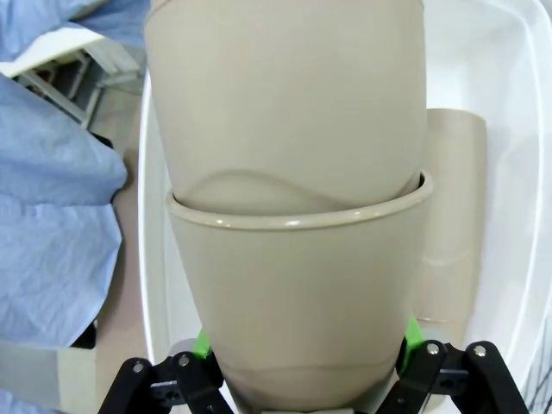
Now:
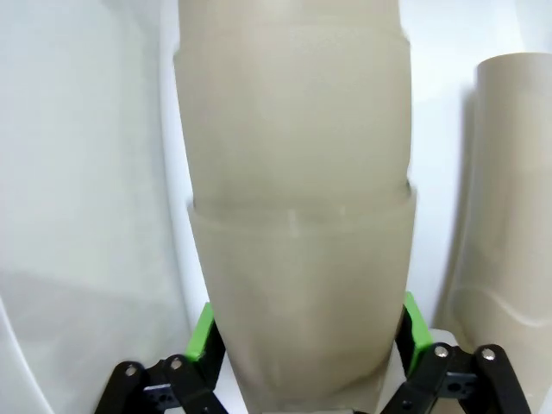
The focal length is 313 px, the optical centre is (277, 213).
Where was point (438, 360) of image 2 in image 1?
on the gripper
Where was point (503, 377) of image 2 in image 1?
on the gripper
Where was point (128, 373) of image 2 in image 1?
on the gripper
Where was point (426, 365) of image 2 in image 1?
on the gripper
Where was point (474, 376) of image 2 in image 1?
on the gripper
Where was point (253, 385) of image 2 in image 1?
on the gripper
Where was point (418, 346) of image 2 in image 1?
on the gripper
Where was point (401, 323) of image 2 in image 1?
on the gripper
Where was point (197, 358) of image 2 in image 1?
on the gripper
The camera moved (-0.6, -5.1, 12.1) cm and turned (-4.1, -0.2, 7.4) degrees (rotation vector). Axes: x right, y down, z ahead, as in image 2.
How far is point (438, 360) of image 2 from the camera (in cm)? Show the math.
Same point in image 1: it moves with the camera, so can't triangulate
Estimated depth ≈ 7.8 cm
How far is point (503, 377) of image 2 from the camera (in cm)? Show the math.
Same point in image 1: it moves with the camera, so can't triangulate
Estimated depth ≈ 6.4 cm
